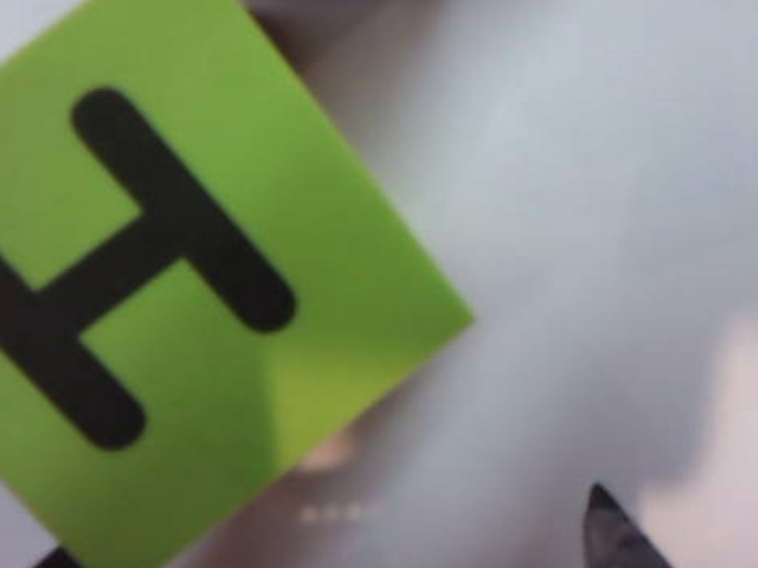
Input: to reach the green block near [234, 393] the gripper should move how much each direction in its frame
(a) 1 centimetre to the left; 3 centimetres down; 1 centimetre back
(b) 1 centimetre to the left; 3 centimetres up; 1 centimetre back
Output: b
